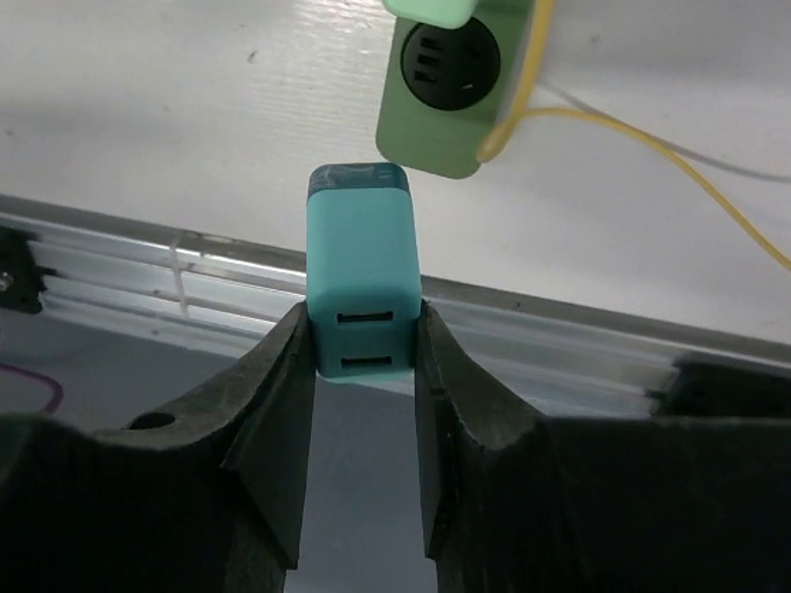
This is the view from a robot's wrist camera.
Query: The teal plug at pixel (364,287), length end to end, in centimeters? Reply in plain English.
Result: The length of the teal plug at pixel (364,287) is about 5.5 cm.
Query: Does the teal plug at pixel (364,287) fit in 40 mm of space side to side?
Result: Yes
